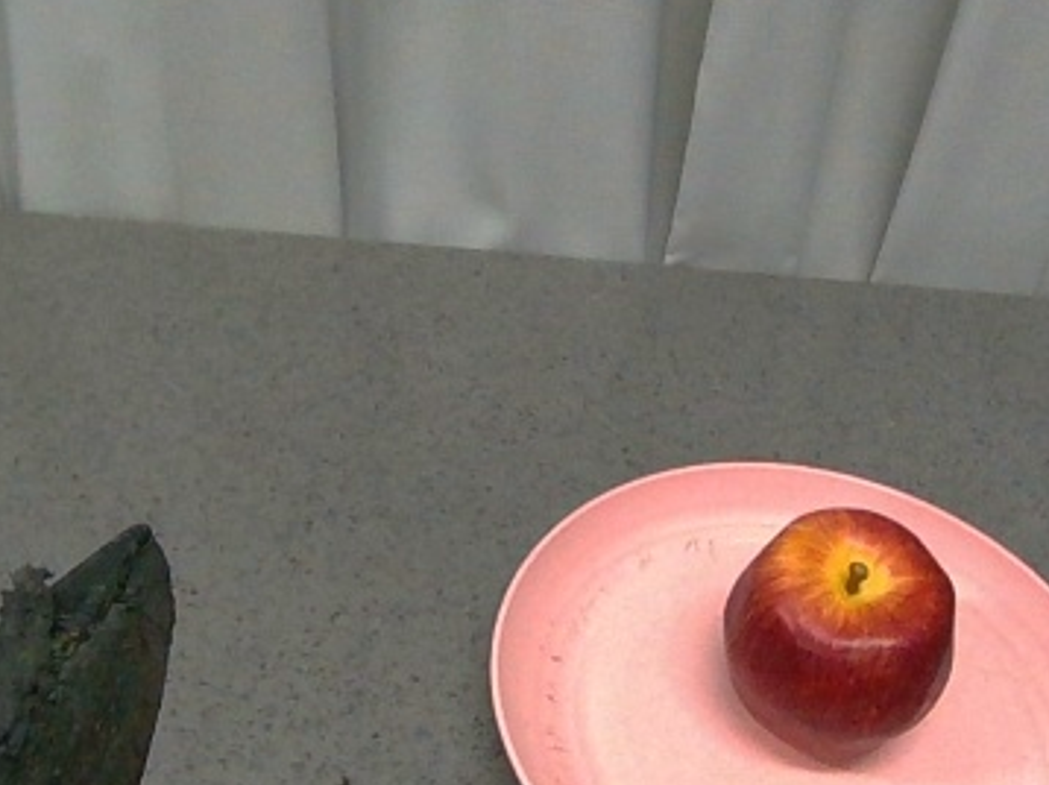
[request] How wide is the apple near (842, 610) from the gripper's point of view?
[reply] around 8.3 cm
